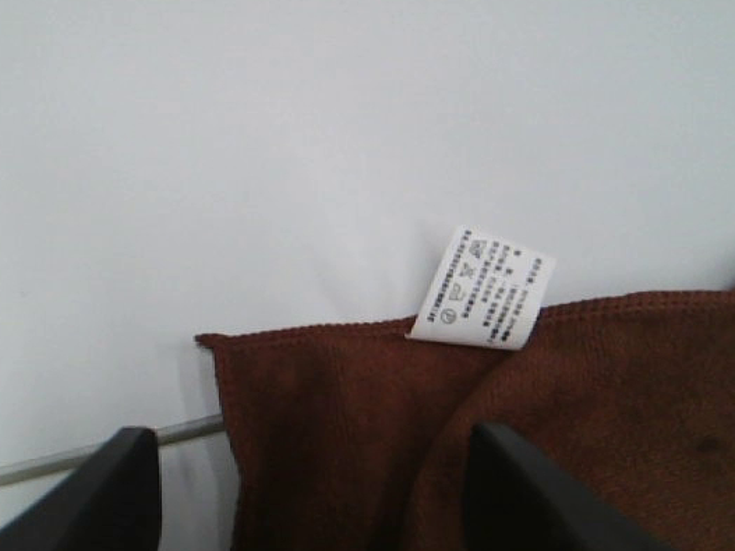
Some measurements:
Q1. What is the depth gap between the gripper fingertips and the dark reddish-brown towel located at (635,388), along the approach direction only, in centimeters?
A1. 6.8

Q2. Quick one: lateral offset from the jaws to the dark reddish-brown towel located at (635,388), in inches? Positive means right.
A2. 3.6

